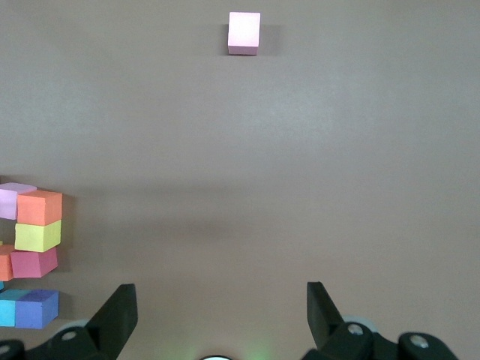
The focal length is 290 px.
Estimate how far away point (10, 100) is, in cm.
63.9
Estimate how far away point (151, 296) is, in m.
0.700
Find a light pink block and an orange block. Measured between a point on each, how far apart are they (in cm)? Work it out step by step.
Light pink block: at (244, 24), depth ≈ 54.6 cm
Orange block: at (39, 206), depth ≈ 60.5 cm
Gap across the image ≈ 55.5 cm
Depth gap = 60.5 − 54.6 = 5.9 cm
Distance = √(gap across the image² + depth gap²) = √(55.5² + 5.9²) = 55.8 cm
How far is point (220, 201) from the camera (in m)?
0.662
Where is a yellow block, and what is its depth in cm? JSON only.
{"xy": [32, 238], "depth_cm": 61.6}
